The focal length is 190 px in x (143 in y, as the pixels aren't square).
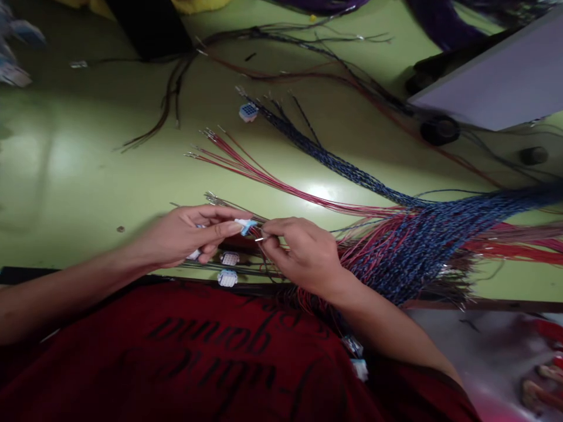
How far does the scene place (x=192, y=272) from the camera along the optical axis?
241 millimetres

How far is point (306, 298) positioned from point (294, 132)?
32.6cm

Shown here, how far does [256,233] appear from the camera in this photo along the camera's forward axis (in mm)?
209

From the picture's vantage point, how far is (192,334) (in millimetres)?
150

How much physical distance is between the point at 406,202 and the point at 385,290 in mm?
198

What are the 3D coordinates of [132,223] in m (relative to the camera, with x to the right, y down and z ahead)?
(-0.197, 0.022, 0.219)

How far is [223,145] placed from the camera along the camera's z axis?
261 millimetres

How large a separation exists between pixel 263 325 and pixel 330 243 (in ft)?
0.434

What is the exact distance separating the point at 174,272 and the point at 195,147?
23.2cm

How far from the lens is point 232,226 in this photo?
19.4 centimetres

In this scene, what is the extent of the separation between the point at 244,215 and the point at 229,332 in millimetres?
149

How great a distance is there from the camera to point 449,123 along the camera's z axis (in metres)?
0.393

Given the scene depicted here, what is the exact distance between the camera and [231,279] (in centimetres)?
23.8

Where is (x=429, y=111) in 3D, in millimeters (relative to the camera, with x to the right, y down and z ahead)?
(269, -244, 388)

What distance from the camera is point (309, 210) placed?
0.487 metres

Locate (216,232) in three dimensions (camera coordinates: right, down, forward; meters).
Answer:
(-0.067, 0.029, 0.185)

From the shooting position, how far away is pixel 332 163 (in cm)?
31.5
